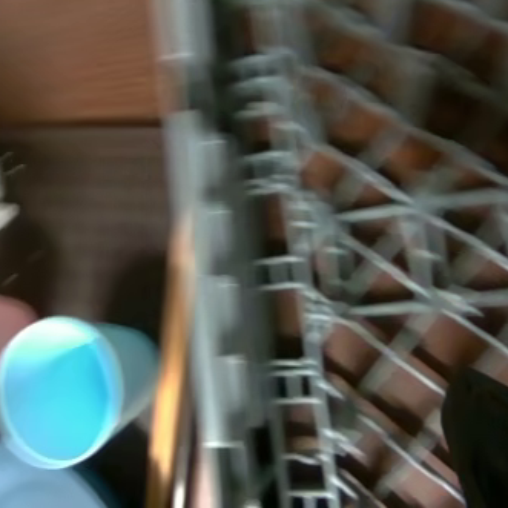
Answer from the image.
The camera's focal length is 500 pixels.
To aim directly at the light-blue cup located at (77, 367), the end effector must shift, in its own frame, down.
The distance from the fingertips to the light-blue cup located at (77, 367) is 248 mm.
